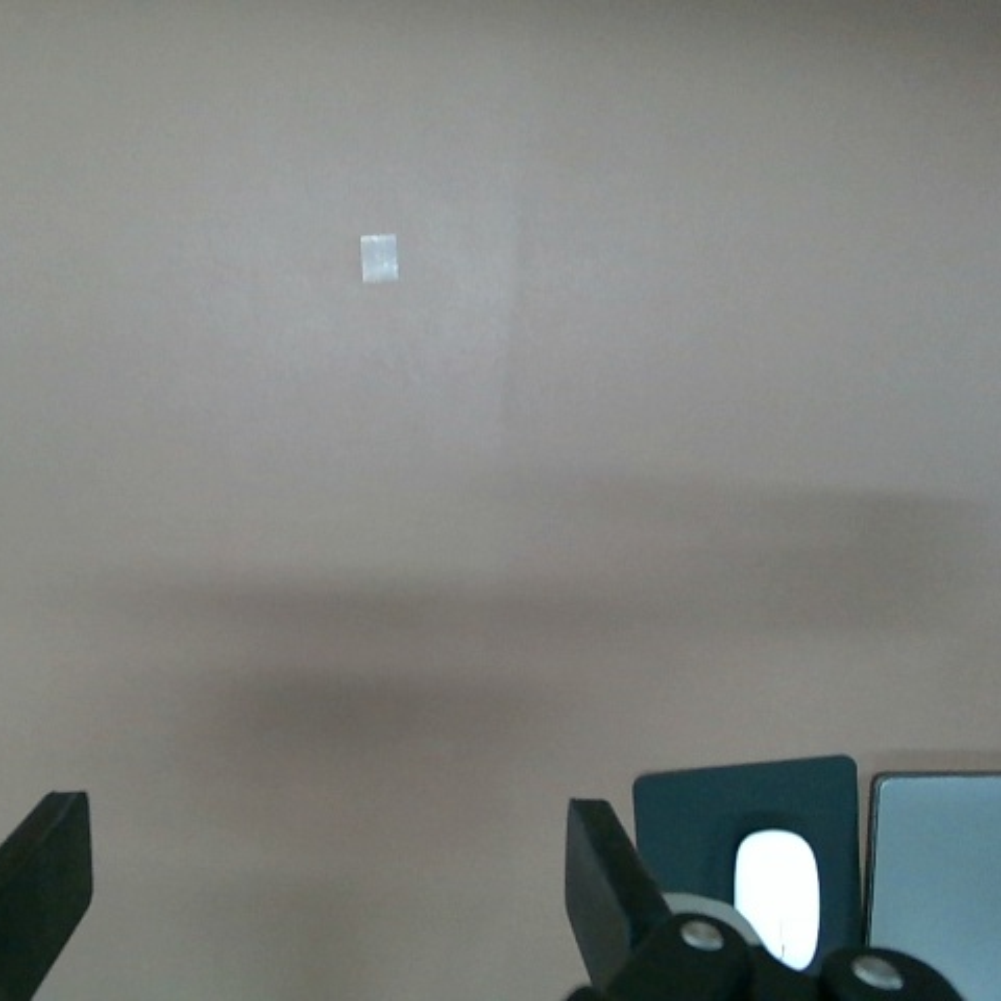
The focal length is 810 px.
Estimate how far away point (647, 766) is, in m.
0.585
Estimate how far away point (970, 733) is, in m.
0.576
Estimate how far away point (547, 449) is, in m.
0.558
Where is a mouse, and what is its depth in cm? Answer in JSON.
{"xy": [776, 876], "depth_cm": 58.0}
